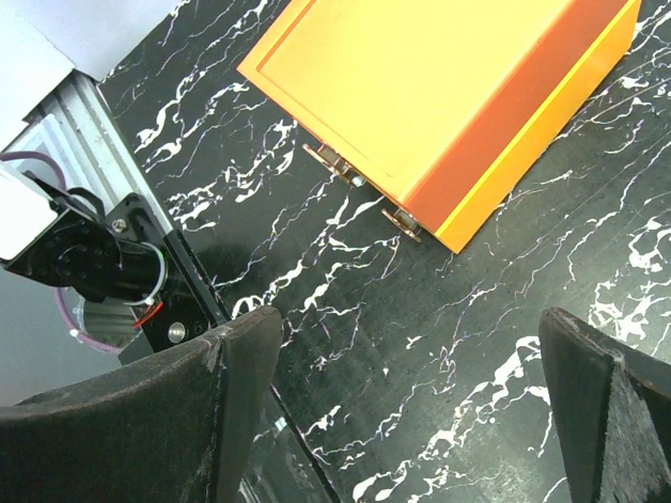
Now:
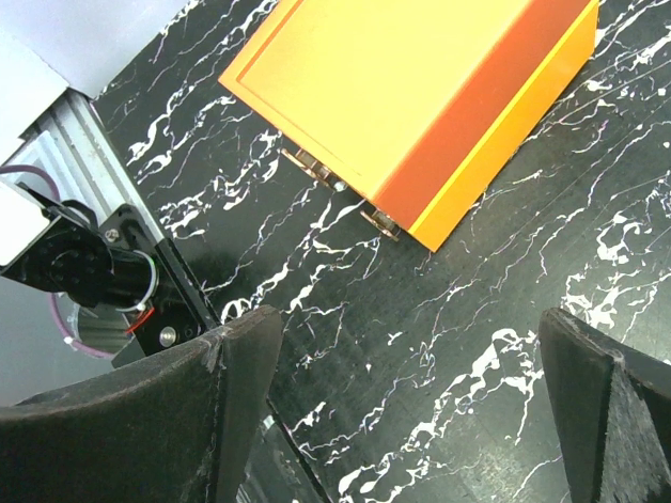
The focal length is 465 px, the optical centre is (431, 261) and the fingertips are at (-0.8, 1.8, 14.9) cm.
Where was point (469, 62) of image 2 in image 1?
[507, 58]
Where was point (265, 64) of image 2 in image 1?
[287, 53]
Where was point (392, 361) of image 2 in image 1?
[411, 366]
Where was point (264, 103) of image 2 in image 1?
[286, 94]
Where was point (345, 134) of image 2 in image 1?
[373, 130]
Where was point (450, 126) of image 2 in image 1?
[484, 125]
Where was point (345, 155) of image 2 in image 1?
[373, 153]
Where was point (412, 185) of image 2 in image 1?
[443, 187]
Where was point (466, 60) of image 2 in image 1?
[504, 56]
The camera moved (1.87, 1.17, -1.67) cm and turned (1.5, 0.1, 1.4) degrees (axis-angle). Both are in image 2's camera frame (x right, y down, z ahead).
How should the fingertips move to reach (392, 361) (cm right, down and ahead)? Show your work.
Same point in image 1: (411, 366)
Lens distortion: small
With the camera's turn undone = (411, 366) rotated by (-1.5, -0.1, -1.4) degrees = (413, 379)
Disparity in x = 413 - 392 = 21 px
Pixels from centre = 413 - 431 = -18 px
Depth = (focal length * move right - pixels from centre * move ahead) / disparity = (465 * 1.87 - (-18) * (-1.67)) / 21 = (869.55 - 30.06) / 21 = 839.49 / 21 = 40.0 cm
Right of the camera = (x - centre x) * depth / focal length = (392 - 431) * 40.0 / 465 = -3.4 cm
Down from the camera = (y - centre y) * depth / focal length = (361 - 261) * 40.0 / 465 = 8.6 cm
Offset = (right, down, depth) - fingertips = (-3.4, 8.6, 40.0) - (-0.8, 1.8, 14.9) = (-2.6, 6.8, 25.1) cm
Would closing now pinch that exact spot? no
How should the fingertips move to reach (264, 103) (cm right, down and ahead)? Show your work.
Same point in image 1: (286, 94)
Lens distortion: small
With the camera's turn undone = (286, 94) rotated by (-1.5, -0.1, -1.4) degrees = (283, 111)
Disparity in x = 283 - 264 = 19 px
Pixels from centre = 283 - 431 = -148 px
Depth = (focal length * move right - pixels from centre * move ahead) / disparity = (465 * 1.87 - (-148) * (-1.67)) / 19 = (869.55 - 247.16) / 19 = 622.39 / 19 = 32.8 cm
Right of the camera = (x - centre x) * depth / focal length = (264 - 431) * 32.8 / 465 = -11.8 cm
Down from the camera = (y - centre y) * depth / focal length = (103 - 261) * 32.8 / 465 = -11.1 cm
Offset = (right, down, depth) - fingertips = (-11.8, -11.1, 32.8) - (-0.8, 1.8, 14.9) = (-11.0, -12.9, 17.9) cm
Would closing now pinch that exact spot? no
